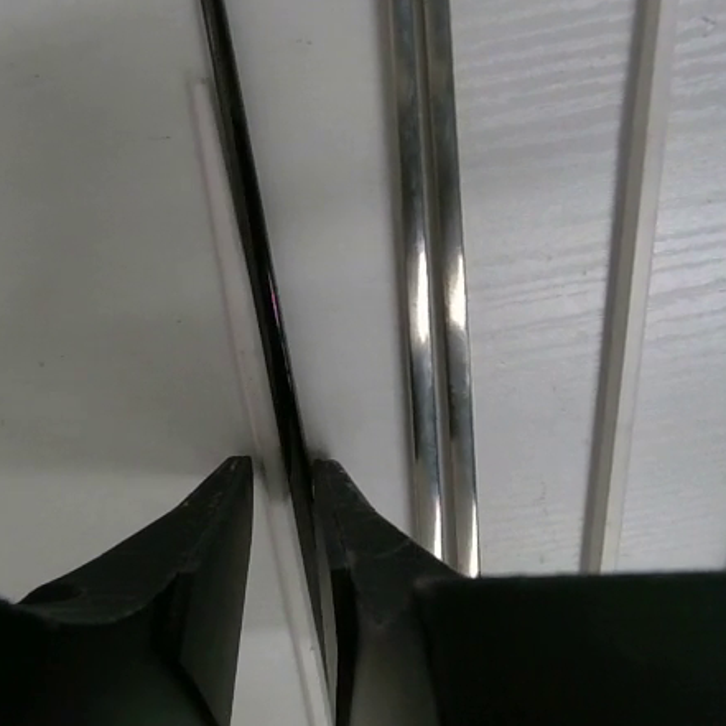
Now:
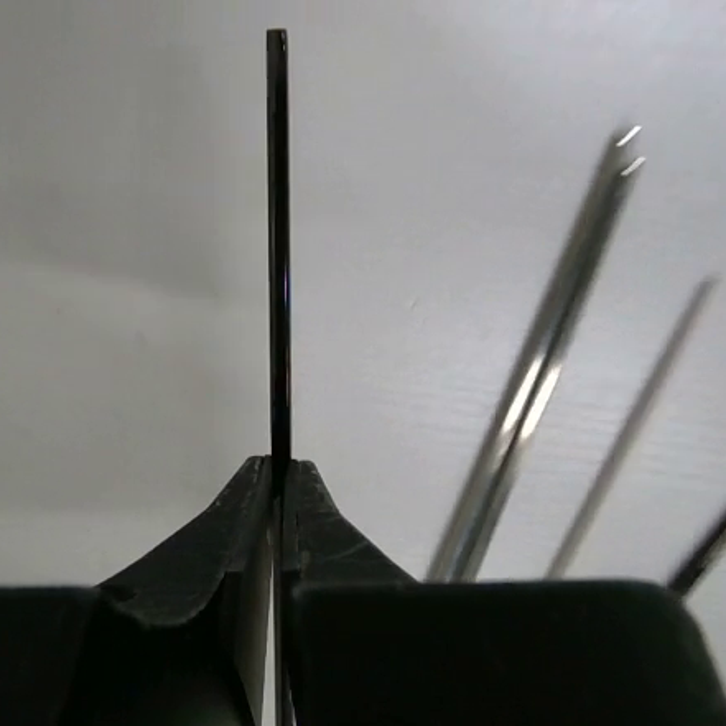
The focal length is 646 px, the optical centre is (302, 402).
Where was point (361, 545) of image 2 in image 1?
on the gripper
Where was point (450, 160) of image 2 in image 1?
out of view
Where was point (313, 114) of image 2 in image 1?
out of view
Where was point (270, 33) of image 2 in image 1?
out of view
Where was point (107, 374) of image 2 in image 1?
out of view
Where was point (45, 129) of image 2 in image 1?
out of view
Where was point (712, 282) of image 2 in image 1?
out of view
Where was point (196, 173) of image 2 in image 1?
out of view
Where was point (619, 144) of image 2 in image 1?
out of view
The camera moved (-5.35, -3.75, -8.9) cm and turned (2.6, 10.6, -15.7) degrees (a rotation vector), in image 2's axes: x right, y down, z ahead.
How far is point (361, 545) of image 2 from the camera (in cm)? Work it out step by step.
Same point in image 1: it moves with the camera, so can't triangulate
Estimated depth: about 9.2 cm
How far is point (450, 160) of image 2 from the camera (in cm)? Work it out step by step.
Same point in image 1: out of view, so can't triangulate
Estimated depth: about 17.0 cm
